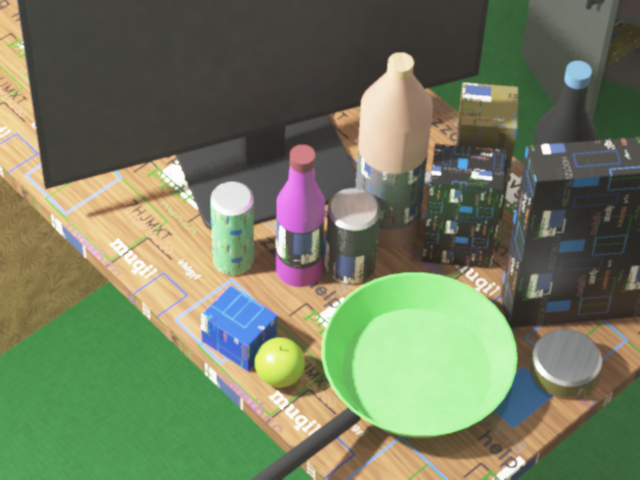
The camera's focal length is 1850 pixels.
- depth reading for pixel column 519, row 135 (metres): 3.79
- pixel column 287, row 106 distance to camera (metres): 2.41
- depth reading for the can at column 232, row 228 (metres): 2.31
